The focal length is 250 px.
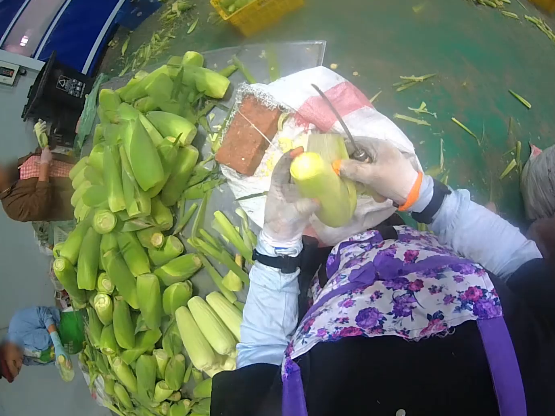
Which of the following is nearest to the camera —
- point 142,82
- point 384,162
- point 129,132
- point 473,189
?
point 384,162

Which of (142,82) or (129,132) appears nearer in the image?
(129,132)

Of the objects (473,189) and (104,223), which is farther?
(473,189)

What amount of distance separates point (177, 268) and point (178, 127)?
0.403 meters

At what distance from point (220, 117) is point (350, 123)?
0.383 m

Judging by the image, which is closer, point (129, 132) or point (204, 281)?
point (129, 132)

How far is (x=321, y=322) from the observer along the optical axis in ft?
0.738

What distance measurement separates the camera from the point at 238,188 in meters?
0.633

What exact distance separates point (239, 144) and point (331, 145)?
13.66 inches

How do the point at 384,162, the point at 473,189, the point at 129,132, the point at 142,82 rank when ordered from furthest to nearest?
the point at 473,189 → the point at 142,82 → the point at 129,132 → the point at 384,162

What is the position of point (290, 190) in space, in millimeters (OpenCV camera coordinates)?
(19, -27, 371)

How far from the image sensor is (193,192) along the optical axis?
701 mm

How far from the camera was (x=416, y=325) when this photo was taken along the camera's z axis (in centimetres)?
17.9

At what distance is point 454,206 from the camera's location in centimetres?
27.8

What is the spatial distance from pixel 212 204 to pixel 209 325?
33.7cm

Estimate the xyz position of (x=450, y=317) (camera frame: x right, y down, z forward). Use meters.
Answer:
(0.148, 0.095, 0.161)

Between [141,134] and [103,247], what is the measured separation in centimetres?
40.8

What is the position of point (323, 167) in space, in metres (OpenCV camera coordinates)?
(0.054, -0.049, 0.294)

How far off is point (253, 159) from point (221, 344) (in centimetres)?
48.4

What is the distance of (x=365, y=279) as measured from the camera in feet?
0.895

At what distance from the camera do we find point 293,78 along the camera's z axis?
2.011 feet

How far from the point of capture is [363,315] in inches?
8.48

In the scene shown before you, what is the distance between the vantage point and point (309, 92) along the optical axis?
0.601 m
